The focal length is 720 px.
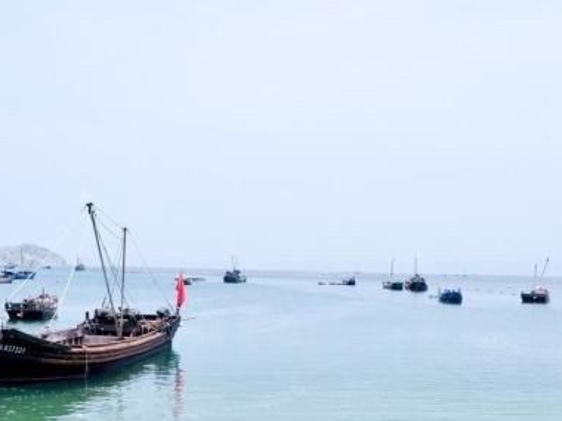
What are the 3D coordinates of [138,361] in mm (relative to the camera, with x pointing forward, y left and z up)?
(46277, 9267, -9829)

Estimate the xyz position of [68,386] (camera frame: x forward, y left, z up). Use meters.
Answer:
(37.38, 11.12, -9.25)

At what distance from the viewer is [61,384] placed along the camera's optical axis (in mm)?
37550

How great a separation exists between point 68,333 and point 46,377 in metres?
9.47

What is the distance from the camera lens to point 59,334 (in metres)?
46.1

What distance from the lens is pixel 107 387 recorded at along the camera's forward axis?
1483 inches

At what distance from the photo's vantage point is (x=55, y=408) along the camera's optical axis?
31.7m

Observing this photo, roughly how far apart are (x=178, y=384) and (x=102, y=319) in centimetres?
1379

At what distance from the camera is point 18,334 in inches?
1419

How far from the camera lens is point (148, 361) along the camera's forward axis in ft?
159

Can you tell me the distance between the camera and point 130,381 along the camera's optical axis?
40.3 m

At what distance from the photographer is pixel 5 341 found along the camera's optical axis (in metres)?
35.9

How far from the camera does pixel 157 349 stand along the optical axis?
4996cm

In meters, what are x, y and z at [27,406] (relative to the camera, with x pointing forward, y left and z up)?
(31.99, 11.38, -8.85)
